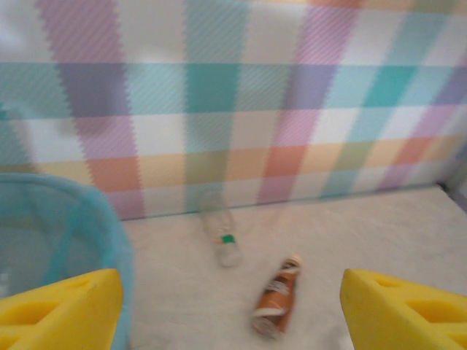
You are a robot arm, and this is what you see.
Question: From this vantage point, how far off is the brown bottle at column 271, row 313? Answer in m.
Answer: The depth is 0.453m.

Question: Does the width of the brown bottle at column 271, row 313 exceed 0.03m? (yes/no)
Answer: yes

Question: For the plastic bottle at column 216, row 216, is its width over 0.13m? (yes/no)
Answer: no

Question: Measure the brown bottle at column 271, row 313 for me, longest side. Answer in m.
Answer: That's around 0.148m.

